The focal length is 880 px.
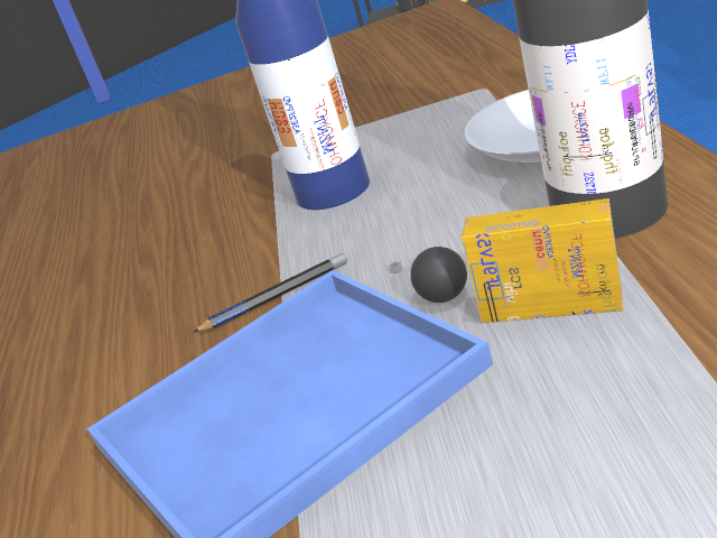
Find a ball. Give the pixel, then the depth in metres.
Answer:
(438, 275), 0.633 metres

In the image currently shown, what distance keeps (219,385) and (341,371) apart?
0.309 feet

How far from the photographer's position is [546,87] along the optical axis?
0.628 metres

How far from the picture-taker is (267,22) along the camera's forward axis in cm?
75.0

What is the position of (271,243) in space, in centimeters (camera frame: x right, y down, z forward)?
(-8.1, -2.3, 81.5)

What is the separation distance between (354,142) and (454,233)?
155mm

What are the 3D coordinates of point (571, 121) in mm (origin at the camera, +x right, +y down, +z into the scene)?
(150, -104, 629)

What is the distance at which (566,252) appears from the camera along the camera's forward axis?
0.579 metres

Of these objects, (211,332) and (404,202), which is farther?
(404,202)

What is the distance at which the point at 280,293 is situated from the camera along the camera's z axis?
0.724m

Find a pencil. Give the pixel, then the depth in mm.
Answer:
(272, 293), 722 mm

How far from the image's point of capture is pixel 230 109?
1.179 meters

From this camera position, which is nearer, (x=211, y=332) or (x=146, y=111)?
(x=211, y=332)

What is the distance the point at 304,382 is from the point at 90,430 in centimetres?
15.3

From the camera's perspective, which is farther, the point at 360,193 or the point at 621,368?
the point at 360,193

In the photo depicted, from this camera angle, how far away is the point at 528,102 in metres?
0.881

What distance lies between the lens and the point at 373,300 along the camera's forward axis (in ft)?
2.176

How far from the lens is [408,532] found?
0.482 meters

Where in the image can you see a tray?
(286, 408)

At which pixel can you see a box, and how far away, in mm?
[543, 261], 586 mm

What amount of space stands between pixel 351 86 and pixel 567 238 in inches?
23.84
